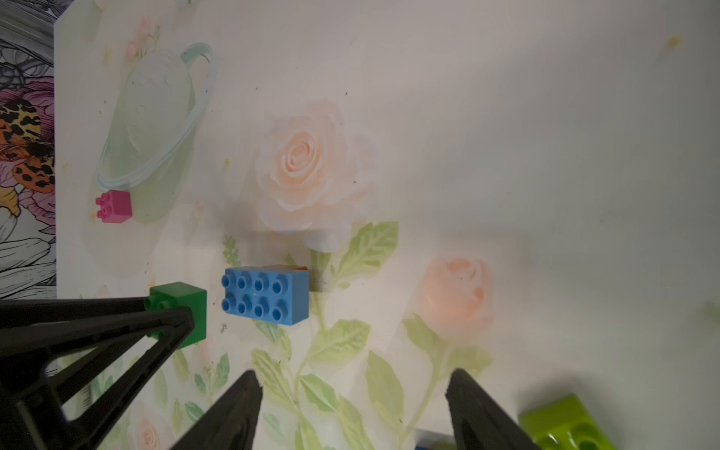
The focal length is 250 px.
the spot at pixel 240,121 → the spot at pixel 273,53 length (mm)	64
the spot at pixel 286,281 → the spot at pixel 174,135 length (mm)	239
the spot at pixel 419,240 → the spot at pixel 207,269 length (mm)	217
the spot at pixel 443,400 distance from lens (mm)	161
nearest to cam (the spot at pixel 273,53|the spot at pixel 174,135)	spot at pixel 273,53
